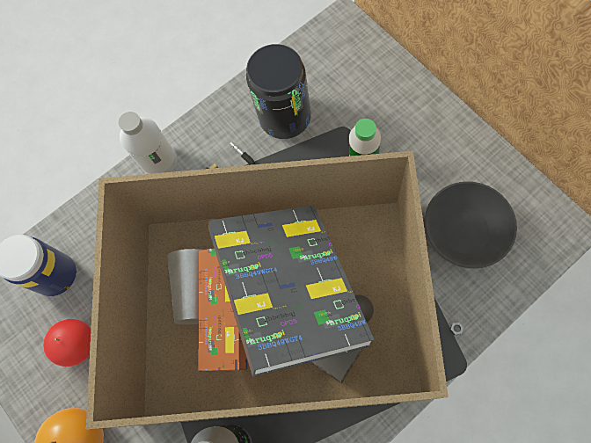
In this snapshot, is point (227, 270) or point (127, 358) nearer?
point (227, 270)

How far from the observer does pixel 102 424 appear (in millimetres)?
637

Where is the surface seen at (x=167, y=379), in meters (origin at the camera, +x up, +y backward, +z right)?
(-0.223, -0.811, -0.180)

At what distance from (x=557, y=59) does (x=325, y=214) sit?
1.272ft

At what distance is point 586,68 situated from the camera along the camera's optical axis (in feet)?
2.266

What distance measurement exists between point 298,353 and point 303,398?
0.600 ft

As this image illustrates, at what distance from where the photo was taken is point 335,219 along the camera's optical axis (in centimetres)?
86.5

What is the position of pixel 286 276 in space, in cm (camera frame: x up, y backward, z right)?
(-6.8, -69.6, -1.1)

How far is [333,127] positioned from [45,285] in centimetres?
48.8

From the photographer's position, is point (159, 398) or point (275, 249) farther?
point (159, 398)

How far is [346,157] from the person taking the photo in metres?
0.713

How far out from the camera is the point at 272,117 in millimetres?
849

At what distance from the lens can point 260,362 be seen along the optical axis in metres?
0.618

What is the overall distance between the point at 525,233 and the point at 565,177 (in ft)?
0.432

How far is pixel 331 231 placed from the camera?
85.9cm

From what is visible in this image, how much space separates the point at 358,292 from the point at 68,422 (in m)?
0.419

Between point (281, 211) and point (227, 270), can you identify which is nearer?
point (227, 270)

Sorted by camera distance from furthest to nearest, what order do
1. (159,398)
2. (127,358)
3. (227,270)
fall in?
(159,398) → (127,358) → (227,270)

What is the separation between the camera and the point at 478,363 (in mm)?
1466

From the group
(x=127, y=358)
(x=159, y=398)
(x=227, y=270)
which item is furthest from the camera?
(x=159, y=398)

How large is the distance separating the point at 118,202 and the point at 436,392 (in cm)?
47.3

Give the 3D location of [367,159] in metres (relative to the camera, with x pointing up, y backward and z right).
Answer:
(0.078, -0.710, 0.091)

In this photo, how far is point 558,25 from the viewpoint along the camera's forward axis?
26.86 inches
